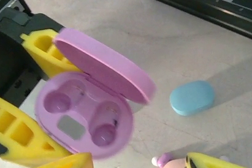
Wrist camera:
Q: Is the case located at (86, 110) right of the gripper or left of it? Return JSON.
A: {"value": "left"}
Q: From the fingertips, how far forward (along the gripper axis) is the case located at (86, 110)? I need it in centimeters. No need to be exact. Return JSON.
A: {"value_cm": 4}
